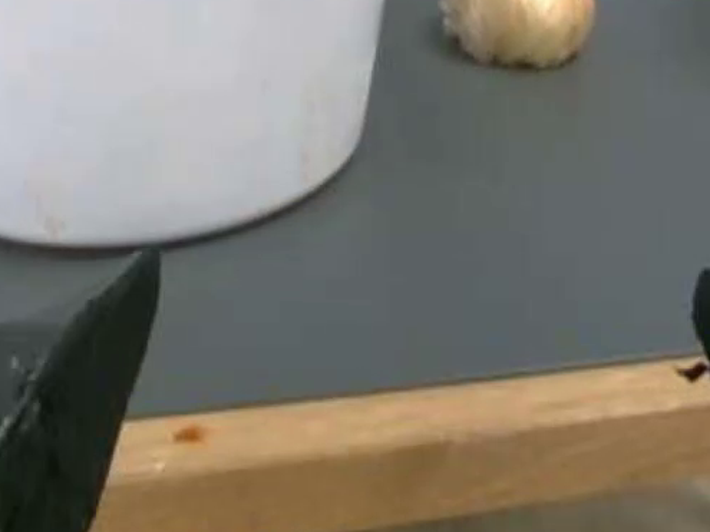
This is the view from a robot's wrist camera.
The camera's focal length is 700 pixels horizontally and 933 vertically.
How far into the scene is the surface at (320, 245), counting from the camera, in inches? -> About 10.2 in.
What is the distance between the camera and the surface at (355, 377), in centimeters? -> About 20.9 cm.
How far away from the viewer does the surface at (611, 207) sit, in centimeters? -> About 28.9 cm.
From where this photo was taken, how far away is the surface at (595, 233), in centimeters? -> About 27.3 cm.
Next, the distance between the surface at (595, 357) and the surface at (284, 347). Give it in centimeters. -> About 9.9 cm.
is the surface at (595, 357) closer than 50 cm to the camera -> Yes.
